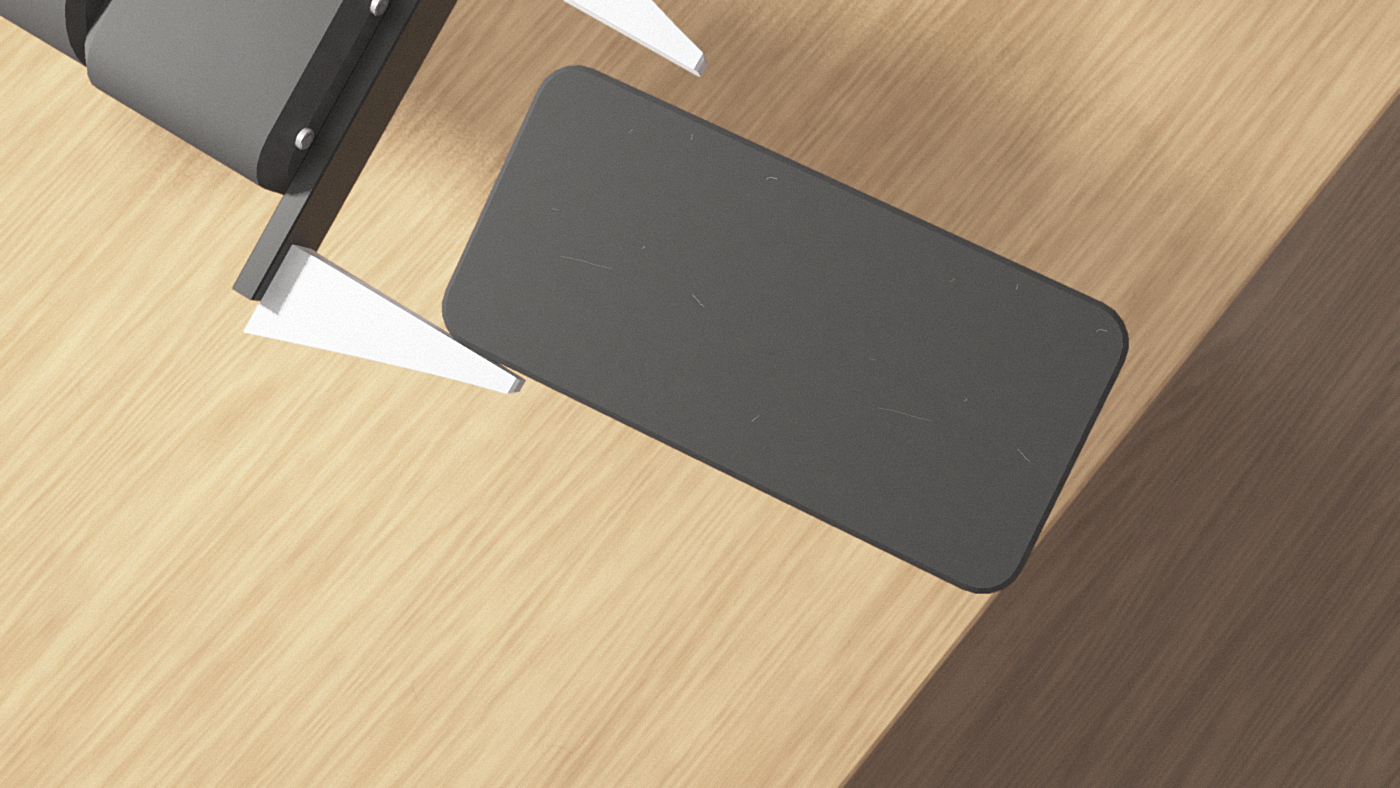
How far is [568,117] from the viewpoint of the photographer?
1.109 feet

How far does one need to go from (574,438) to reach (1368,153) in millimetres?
1189

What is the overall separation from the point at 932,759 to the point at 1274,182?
2.807 ft

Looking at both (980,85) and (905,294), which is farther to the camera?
(980,85)

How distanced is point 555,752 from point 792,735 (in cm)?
9.9

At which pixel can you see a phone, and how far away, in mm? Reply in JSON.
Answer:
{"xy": [785, 328], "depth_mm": 332}

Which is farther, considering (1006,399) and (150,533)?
(150,533)

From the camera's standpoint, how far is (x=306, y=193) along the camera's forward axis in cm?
34.0

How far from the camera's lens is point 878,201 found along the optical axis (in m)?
0.330

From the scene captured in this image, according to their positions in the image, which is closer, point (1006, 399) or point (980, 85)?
point (1006, 399)

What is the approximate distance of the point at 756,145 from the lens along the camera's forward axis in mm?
333

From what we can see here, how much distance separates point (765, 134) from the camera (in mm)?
689

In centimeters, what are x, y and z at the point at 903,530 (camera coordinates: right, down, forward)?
(4.5, 3.0, 32.8)

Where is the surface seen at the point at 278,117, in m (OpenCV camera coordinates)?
(-0.093, -0.061, 0.330)

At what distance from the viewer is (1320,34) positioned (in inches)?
27.48

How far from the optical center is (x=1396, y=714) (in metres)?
1.420

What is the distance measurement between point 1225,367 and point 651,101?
1.279 metres

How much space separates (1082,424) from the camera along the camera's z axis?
32.3cm
